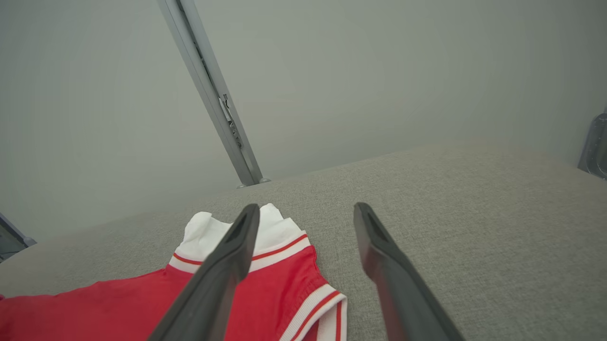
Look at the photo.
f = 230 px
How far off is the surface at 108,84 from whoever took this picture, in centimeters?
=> 58.8cm
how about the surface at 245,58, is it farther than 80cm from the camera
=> No
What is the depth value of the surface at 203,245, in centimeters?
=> 25.5cm
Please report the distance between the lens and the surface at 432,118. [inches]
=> 24.2in
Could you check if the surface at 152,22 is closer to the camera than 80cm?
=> Yes
